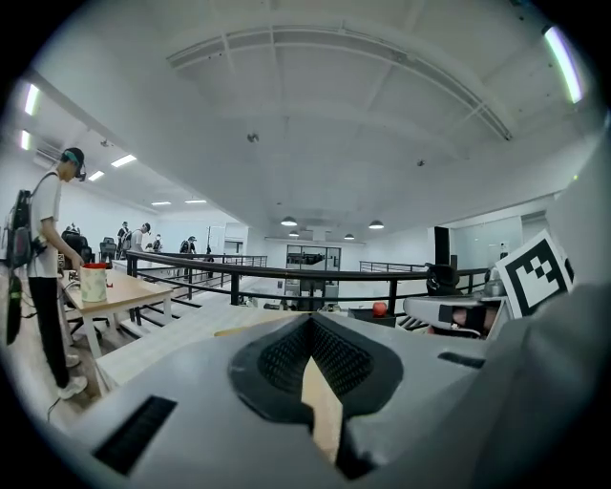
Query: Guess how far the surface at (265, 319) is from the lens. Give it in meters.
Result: 0.74 meters
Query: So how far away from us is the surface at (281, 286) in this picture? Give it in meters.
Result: 9.03 meters
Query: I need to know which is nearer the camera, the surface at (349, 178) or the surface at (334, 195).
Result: the surface at (349, 178)
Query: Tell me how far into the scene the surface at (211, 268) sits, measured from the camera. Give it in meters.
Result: 1.12 meters
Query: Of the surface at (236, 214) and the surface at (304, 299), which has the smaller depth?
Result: the surface at (304, 299)
